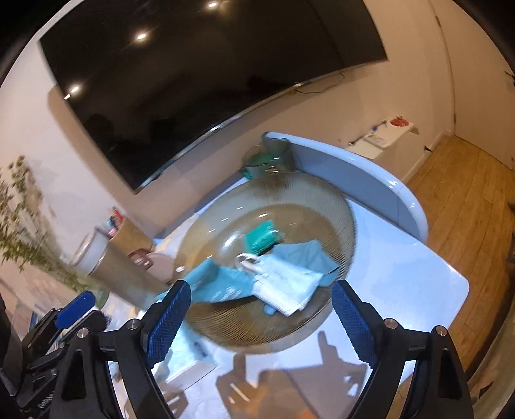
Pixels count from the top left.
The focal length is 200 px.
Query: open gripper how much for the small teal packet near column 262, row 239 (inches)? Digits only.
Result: 1.7
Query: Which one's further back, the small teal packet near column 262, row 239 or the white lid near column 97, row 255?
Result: small teal packet
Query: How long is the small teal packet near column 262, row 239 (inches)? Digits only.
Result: 2.4
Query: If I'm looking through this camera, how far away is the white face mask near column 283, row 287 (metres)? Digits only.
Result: 0.236
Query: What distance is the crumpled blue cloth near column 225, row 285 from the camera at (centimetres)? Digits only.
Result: 24.4
